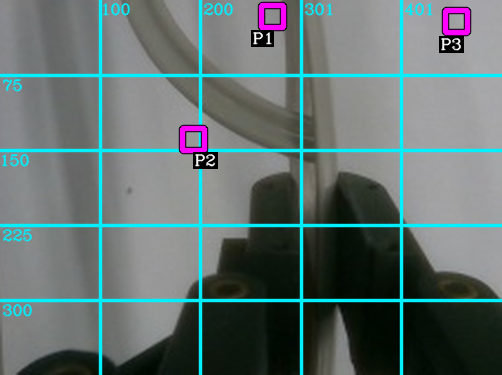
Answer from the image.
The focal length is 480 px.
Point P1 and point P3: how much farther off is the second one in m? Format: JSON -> {"answer_m": 0.047}
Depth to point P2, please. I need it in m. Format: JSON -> {"answer_m": 0.209}
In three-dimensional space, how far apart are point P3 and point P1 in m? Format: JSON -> {"answer_m": 0.123}
